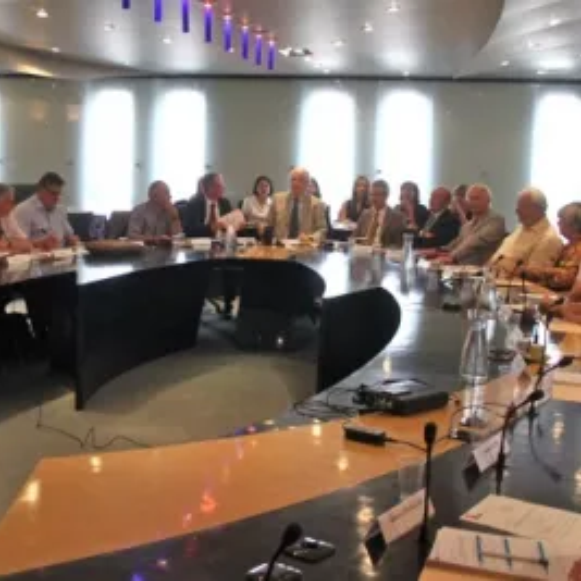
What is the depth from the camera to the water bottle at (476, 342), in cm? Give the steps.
Opposite edges: (478, 309), (473, 385)
Physical size parallel to the image plane ≈ 23.7 cm
Size in the image = sqrt((478 - 473)^2 + (385 - 309)^2) = 76 px
Focal length ≈ 900 px
Depth = focal length * physical size / size in the image = 900 * 23.7 / 76 = 280.7 cm
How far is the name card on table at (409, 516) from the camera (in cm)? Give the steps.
Opposite edges: (382, 535), (433, 502)
Physical size parallel to the image plane ≈ 10.5 cm
Size in the image = sqrt((433 - 382)^2 + (535 - 502)^2) = 61 px
Depth = focal length * physical size / size in the image = 900 * 10.5 / 61 = 154.9 cm
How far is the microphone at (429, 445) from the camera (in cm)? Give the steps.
Opposite edges: (431, 421), (426, 545)
Physical size parallel to the image plane ≈ 22.4 cm
Size in the image = sqrt((431 - 426)^2 + (545 - 421)^2) = 124 px
Depth = focal length * physical size / size in the image = 900 * 22.4 / 124 = 162.6 cm
